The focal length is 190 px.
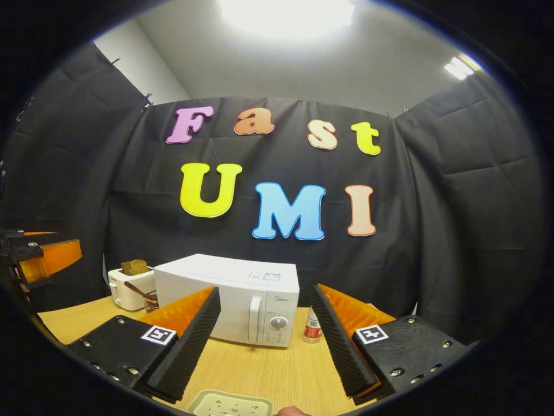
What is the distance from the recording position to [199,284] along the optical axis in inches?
16.15

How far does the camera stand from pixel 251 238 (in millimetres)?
892

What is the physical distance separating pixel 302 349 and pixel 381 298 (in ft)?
2.131

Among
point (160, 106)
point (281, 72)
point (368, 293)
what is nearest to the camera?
point (368, 293)

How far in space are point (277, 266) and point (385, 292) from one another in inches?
27.02

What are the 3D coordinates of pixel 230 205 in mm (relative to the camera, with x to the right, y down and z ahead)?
(-233, -15, 913)

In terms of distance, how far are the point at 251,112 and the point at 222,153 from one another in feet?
1.257

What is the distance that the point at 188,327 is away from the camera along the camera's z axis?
75 mm

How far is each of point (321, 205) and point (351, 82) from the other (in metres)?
2.044

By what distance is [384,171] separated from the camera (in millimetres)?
949

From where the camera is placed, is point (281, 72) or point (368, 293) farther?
point (281, 72)

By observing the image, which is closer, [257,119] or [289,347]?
[289,347]

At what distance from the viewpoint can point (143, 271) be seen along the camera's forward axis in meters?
0.545

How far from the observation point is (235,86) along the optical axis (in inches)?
79.88

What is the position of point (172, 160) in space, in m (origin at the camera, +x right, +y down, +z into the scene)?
(-0.604, -0.322, 0.934)

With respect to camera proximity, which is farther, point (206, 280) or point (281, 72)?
point (281, 72)

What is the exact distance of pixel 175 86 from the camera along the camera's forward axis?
1804 mm

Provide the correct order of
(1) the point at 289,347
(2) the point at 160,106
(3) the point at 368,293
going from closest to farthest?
(1) the point at 289,347
(3) the point at 368,293
(2) the point at 160,106

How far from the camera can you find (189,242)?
0.873 metres

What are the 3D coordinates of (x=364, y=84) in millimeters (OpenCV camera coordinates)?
(1111, -1735, 1623)

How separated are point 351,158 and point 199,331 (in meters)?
1.090

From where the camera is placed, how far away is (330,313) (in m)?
0.100

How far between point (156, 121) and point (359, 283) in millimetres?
1731
